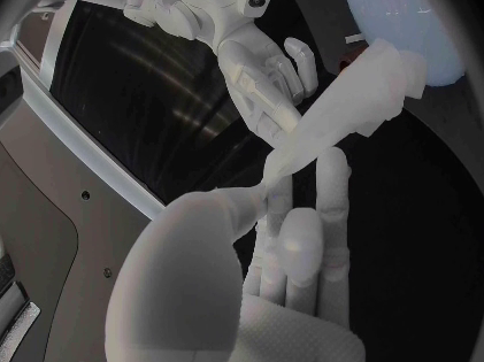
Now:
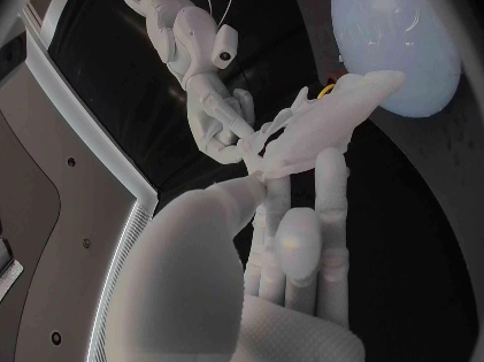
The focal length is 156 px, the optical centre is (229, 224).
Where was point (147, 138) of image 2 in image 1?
[158, 161]
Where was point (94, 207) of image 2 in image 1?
[113, 237]
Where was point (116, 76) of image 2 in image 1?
[120, 105]
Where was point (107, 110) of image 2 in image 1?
[115, 140]
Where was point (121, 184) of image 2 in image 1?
[137, 210]
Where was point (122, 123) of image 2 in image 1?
[131, 150]
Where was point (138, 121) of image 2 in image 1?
[147, 145]
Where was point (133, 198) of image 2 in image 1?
[151, 222]
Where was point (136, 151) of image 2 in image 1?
[148, 175]
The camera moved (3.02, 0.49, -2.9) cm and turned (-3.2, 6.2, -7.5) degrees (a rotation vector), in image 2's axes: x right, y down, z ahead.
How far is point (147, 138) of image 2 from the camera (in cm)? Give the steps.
Same point in image 1: (158, 161)
Lens distortion: too large to triangulate
Depth by eye ~ 119.0 cm
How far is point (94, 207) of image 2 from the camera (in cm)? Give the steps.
Same point in image 1: (113, 237)
Lens distortion: too large to triangulate
Depth by eye ~ 95.5 cm
